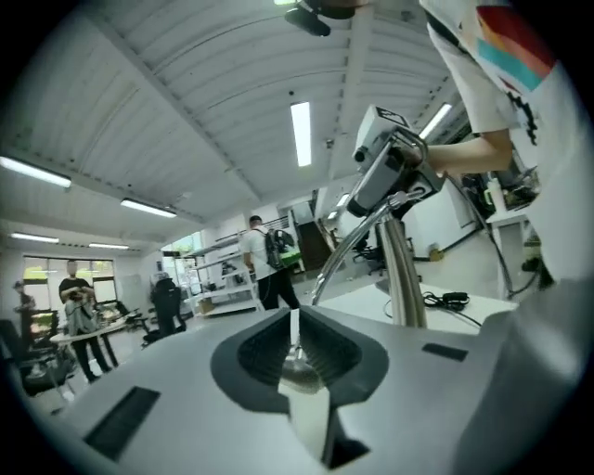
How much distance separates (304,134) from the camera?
1662 mm

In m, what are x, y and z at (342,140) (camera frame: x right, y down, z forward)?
(0.847, -1.843, 2.256)

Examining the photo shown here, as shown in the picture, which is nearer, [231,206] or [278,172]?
[278,172]

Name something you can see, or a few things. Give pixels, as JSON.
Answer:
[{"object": "straight upright post", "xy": [404, 270]}, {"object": "black cable", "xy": [445, 300]}]

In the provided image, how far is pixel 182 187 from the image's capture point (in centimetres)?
227.3

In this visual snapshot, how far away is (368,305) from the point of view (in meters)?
0.442

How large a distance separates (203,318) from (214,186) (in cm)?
338.2

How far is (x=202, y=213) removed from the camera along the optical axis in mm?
3590

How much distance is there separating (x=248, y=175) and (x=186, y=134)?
60.34 inches

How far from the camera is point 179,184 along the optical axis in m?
2.140

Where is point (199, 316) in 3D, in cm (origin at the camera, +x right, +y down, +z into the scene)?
(-277.7, 223.4, 320.4)

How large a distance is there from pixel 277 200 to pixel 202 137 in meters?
2.480

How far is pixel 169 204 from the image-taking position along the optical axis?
8.307ft

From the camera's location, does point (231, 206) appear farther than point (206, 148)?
Yes

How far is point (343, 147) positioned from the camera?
2.697m

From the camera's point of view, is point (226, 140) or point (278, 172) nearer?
point (226, 140)

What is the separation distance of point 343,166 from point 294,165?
142.5 cm

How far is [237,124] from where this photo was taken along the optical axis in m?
1.554
